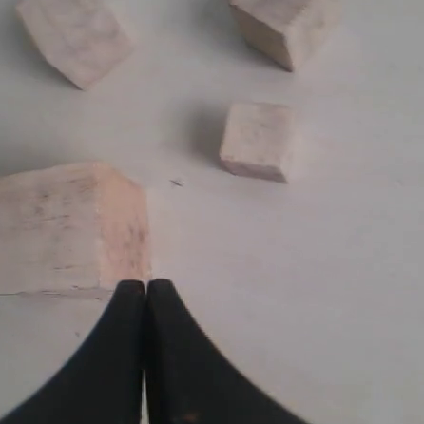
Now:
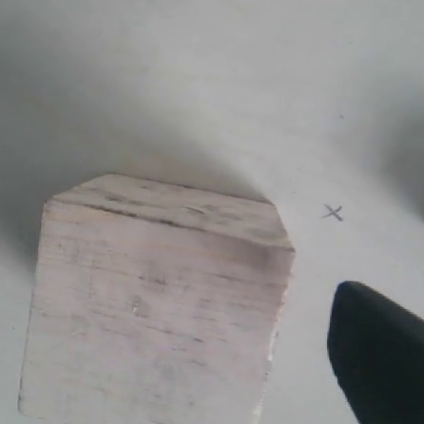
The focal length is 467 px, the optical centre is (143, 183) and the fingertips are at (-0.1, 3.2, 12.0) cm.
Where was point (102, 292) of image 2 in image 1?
[22, 211]
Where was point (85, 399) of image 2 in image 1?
[21, 270]
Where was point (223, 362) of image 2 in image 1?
[79, 222]
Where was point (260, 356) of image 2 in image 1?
[93, 211]
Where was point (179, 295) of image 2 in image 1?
[55, 198]
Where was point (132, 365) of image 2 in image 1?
[40, 242]
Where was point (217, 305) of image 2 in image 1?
[71, 195]
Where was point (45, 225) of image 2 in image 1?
out of view
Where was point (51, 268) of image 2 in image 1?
[0, 208]
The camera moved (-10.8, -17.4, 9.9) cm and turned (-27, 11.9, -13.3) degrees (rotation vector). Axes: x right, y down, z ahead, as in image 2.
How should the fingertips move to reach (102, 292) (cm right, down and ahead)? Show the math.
In image 1: (22, 211)
Lens distortion: small
With the camera's turn undone = (22, 211) rotated by (27, -11.9, 13.3) degrees = (-85, -77)
Parallax in y = -77 - 292 = -369 px
Pixels from centre = -77 - 183 = -260 px
Depth = (focal length * move down - pixels from centre * move ahead) / parallax = (467 * (-17.4) - (-260) * 9.9) / (-369) = (-8125.8 - (-2574)) / (-369) = -5551.8 / (-369) = 15.0 cm
Right of the camera = (x - centre x) * depth / focal length = (102 - 143) * 15.0 / 467 = -1.3 cm
Down from the camera = (y - centre y) * depth / focal length = (292 - 183) * 15.0 / 467 = 3.5 cm
From the fingertips = (right, down, depth) - fingertips = (-1.3, 3.5, 15.0) - (-0.1, 3.2, 12.0) = (-1.2, 0.3, 3.0) cm
Is that point where the fingertips would close? no
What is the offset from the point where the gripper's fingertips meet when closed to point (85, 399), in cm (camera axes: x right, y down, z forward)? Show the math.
In image 1: (21, 270)
Lens distortion: small
With the camera's turn undone = (21, 270) rotated by (27, -11.9, 13.3) degrees = (-91, -4)
Parallax in y = -4 - 399 = -403 px
Pixels from centre = -4 - 183 = -187 px
Depth = (focal length * move down - pixels from centre * move ahead) / parallax = (467 * (-17.4) - (-187) * 9.9) / (-403) = (-8125.8 - (-1851.3)) / (-403) = -6274.5 / (-403) = 15.6 cm
Right of the camera = (x - centre x) * depth / focal length = (85 - 143) * 15.6 / 467 = -1.9 cm
Down from the camera = (y - centre y) * depth / focal length = (399 - 183) * 15.6 / 467 = 7.2 cm
From the fingertips = (right, down, depth) - fingertips = (-1.9, 7.2, 15.6) - (-0.1, 3.2, 12.0) = (-1.8, 4.0, 3.6) cm
Is that point where the fingertips would close? no
